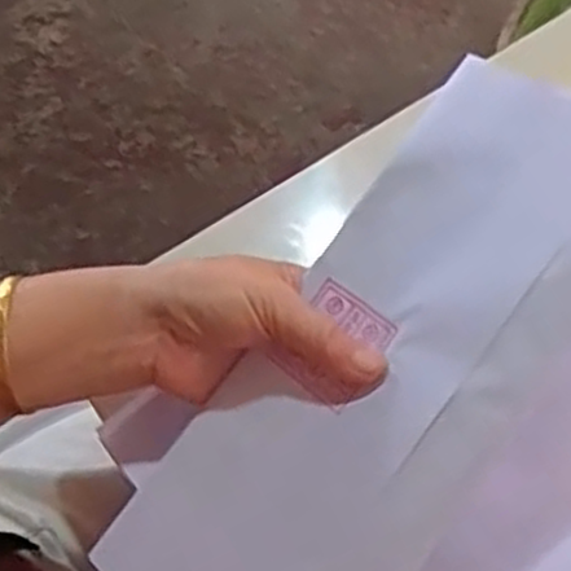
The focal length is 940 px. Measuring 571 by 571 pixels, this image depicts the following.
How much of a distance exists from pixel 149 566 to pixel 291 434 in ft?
0.292

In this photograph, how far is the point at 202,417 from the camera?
1.479 feet

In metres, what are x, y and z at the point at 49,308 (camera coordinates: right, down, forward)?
(-0.107, 0.011, 0.427)

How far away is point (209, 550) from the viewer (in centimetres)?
42.4

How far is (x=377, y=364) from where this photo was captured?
42.0 cm

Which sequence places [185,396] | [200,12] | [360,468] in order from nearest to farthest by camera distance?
[360,468] < [185,396] < [200,12]

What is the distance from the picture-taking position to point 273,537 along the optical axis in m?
0.415

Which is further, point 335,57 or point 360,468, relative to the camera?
point 335,57

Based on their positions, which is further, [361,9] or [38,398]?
[361,9]

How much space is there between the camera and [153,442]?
0.465 m

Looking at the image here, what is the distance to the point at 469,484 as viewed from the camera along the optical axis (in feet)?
1.283

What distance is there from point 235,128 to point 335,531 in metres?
0.971

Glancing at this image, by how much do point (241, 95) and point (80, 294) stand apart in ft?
3.190

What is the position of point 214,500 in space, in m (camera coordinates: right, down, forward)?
(-0.033, 0.099, 0.434)

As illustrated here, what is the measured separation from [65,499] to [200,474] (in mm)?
166

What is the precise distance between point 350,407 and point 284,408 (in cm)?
3.2

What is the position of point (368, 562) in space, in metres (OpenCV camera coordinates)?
(0.035, 0.116, 0.397)

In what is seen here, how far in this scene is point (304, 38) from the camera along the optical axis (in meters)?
1.366

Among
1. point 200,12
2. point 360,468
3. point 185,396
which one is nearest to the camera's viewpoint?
point 360,468

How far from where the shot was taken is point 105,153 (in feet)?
4.269

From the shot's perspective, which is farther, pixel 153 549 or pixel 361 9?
pixel 361 9

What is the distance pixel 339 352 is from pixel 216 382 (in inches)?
2.55

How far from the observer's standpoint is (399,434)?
1.333ft
